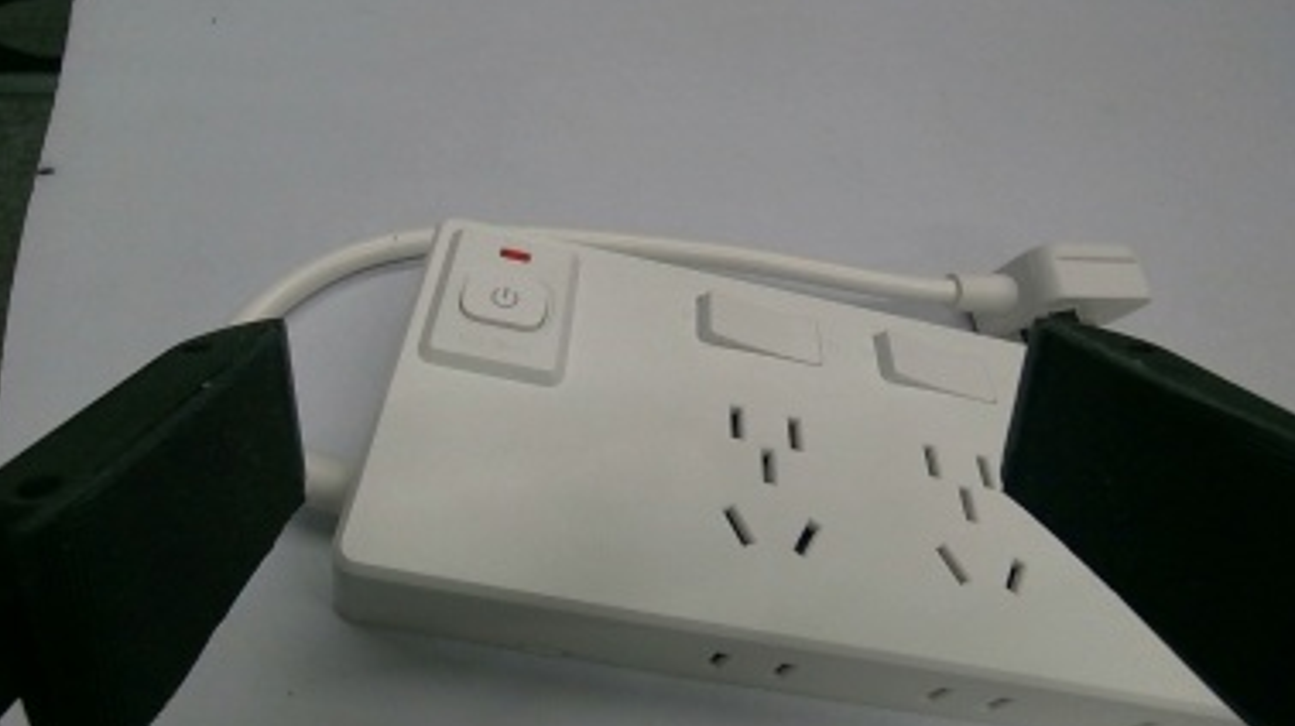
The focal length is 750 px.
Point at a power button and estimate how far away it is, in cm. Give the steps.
Position in the image: (505, 296)
Edge pixels: (462, 290), (546, 307)
Apparent size = sqrt((546 - 462)^2 + (307 - 290)^2) = 86 px
True size ≈ 1.8 cm
Distance from the camera = focal length * true size / apparent size = 750 * 1.8 / 86 = 15.7 cm
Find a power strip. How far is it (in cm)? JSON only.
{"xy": [676, 491], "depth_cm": 14.3}
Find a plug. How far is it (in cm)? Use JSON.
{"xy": [1084, 279], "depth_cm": 19.9}
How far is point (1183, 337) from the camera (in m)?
0.248
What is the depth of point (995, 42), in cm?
35.2
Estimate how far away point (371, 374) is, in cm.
17.3
